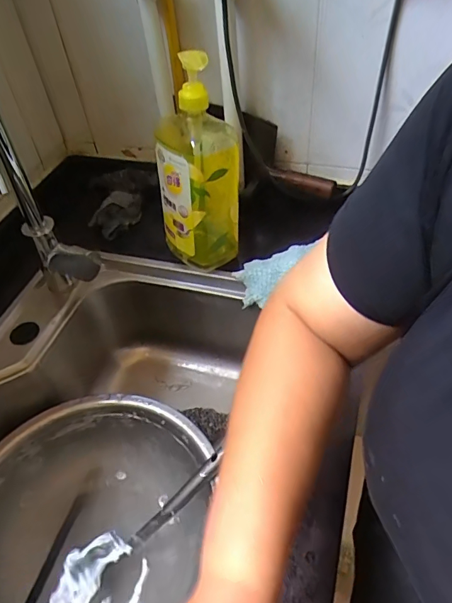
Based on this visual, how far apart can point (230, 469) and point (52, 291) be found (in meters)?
0.462

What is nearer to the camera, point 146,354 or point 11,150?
point 11,150

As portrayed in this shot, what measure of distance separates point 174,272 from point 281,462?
42.8 centimetres

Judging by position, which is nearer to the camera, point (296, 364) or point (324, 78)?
point (296, 364)

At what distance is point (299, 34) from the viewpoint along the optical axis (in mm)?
575

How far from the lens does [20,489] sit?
0.598 metres

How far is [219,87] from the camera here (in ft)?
2.142

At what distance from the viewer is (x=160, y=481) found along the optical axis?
2.011 feet

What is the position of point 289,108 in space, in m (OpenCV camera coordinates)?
(0.094, -0.285, 0.655)

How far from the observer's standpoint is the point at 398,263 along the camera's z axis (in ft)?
0.864

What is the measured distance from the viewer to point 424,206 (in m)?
0.239

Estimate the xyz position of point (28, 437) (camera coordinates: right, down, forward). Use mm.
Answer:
(-274, 187, 614)

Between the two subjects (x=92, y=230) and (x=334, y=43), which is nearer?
(x=334, y=43)

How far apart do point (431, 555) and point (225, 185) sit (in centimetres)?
47.7

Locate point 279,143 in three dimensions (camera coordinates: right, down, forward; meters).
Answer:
(0.085, -0.248, 0.699)

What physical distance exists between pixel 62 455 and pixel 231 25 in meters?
0.615

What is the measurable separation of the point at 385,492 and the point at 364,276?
0.419 ft

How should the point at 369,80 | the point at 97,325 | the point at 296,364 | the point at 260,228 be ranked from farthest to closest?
the point at 260,228 → the point at 97,325 → the point at 369,80 → the point at 296,364

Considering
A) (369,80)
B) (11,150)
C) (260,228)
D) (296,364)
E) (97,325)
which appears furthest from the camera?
(260,228)

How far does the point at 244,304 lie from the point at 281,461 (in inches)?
14.20

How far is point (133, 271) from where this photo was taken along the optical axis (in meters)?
0.693

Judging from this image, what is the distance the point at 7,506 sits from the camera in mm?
583

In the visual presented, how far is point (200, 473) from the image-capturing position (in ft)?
1.787
